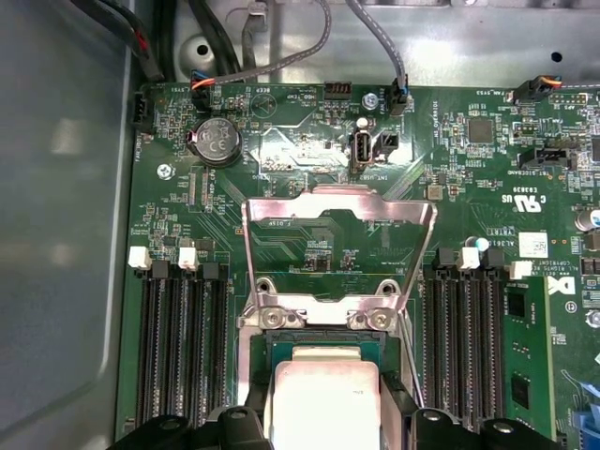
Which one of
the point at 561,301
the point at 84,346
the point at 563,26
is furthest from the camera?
the point at 563,26

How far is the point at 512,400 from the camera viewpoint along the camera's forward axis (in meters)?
0.15

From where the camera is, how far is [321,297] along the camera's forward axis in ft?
0.54

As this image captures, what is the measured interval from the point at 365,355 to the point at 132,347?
100 mm

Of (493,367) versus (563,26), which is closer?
(493,367)

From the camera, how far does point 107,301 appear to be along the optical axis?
15.7 cm

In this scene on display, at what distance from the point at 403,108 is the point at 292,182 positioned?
6.1 centimetres

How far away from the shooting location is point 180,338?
0.16 metres

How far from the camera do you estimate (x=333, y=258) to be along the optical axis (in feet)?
0.55

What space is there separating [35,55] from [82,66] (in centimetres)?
2.5

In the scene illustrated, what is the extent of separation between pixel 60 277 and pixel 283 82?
0.440ft

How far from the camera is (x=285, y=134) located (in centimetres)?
17.3

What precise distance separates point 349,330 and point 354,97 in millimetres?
106

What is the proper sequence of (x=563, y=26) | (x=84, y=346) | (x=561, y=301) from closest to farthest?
(x=84, y=346), (x=561, y=301), (x=563, y=26)

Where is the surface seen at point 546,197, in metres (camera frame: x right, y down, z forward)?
(0.114, -0.015, 0.170)

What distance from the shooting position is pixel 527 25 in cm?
19.3

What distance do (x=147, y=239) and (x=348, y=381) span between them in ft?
0.35

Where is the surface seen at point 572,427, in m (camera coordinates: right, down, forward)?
(0.118, 0.086, 0.159)

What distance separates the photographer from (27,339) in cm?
11.1

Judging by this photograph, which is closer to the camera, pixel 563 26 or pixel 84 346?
pixel 84 346

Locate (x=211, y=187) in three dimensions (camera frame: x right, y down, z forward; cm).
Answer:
(-4.0, -2.0, 17.1)

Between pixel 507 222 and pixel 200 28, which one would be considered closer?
pixel 507 222

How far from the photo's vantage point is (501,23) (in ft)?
0.63
